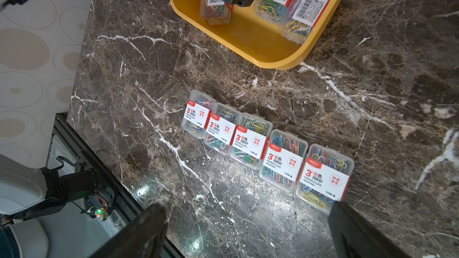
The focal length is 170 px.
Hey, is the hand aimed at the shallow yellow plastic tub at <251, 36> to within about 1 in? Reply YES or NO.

NO

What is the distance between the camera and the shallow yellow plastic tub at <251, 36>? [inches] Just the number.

10.8

